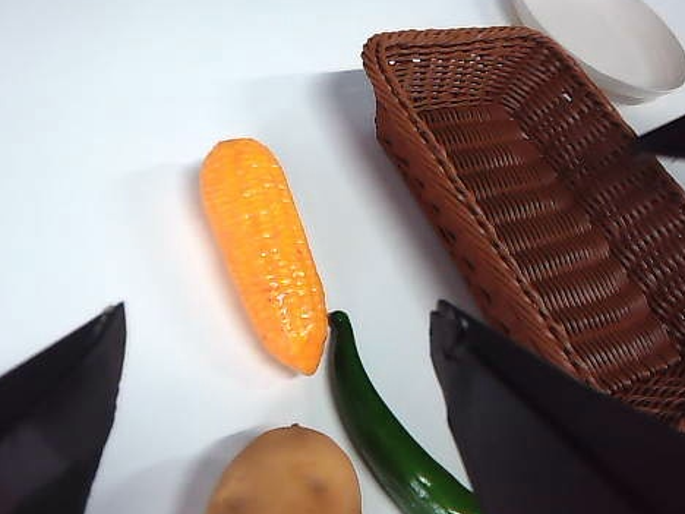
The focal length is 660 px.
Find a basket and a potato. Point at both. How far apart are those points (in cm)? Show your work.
Basket: at (548, 207), depth ≈ 46.7 cm
Potato: at (287, 489), depth ≈ 25.3 cm
Offset across the image ≈ 21.1 cm
Depth offset = 46.7 − 25.3 = 21.4 cm
Distance = √(offset across the image² + depth offset²) = √(21.1² + 21.4²) = 30.1 cm
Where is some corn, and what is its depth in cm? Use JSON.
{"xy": [265, 254], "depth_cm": 33.8}
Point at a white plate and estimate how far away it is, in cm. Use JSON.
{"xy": [599, 21], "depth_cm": 70.7}
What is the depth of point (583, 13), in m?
0.703
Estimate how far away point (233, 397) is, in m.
0.334
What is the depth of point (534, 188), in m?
0.476
